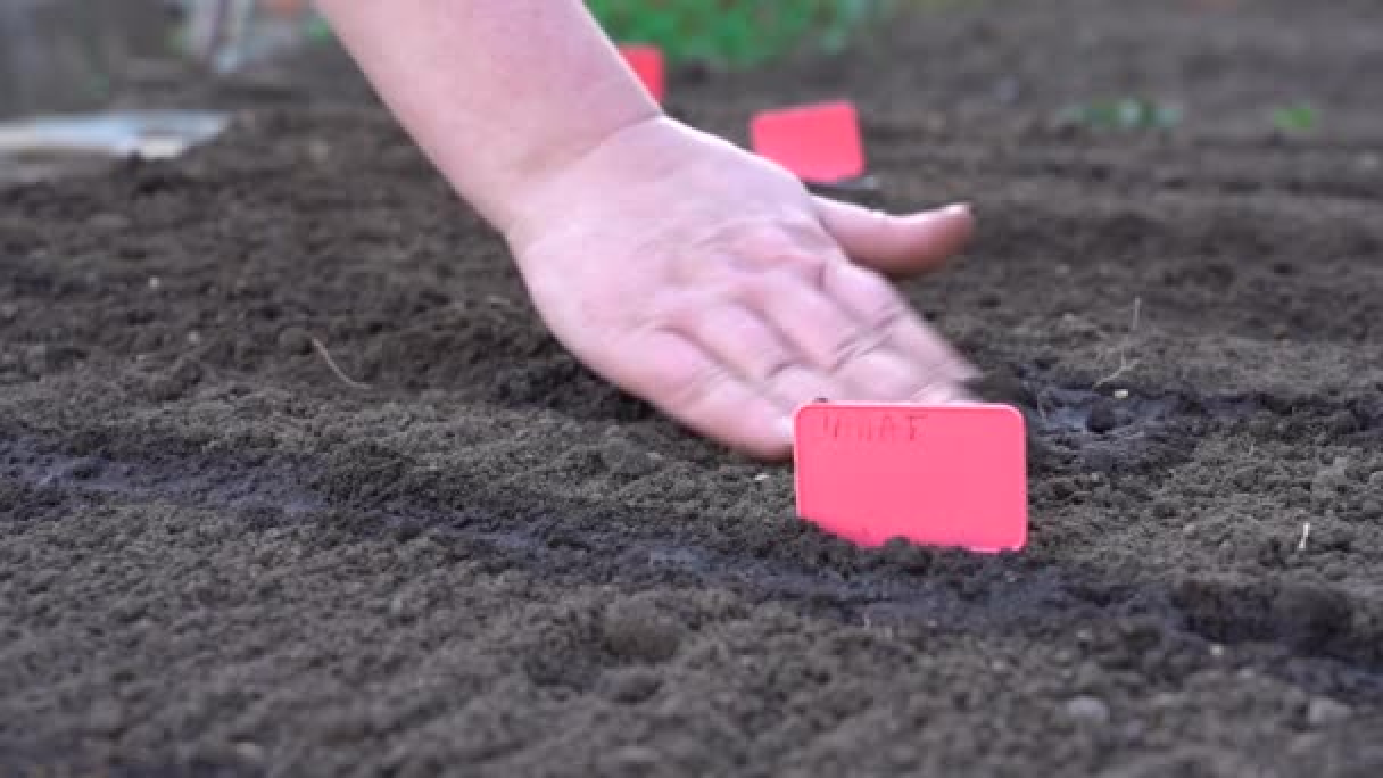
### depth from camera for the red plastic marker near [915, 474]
Its depth is about 81.9 cm.

